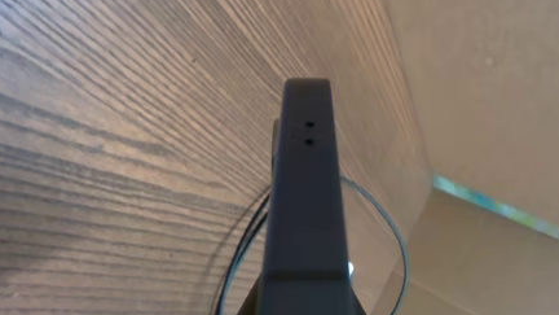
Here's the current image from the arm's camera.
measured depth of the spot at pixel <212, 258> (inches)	14.3
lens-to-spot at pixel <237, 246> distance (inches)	15.3
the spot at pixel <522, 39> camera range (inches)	15.2
